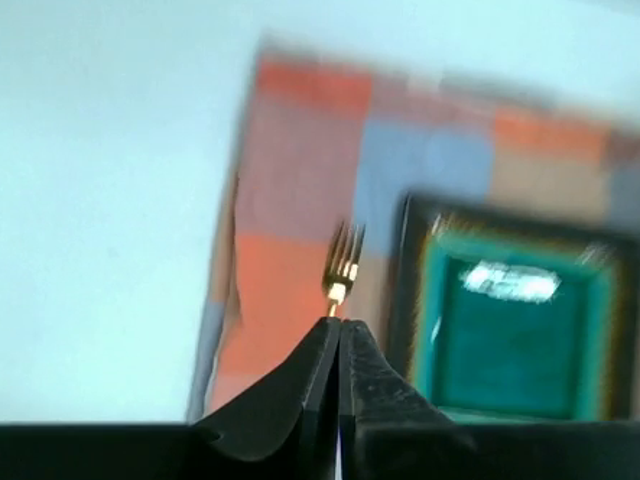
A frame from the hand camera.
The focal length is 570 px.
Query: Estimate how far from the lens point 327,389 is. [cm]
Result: 11.3 cm
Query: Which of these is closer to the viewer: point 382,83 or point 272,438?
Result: point 272,438
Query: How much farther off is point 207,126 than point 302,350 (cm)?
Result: 32.4 cm
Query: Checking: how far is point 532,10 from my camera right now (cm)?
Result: 48.4 cm
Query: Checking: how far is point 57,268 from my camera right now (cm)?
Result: 41.7 cm
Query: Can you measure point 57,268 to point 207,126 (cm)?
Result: 15.0 cm
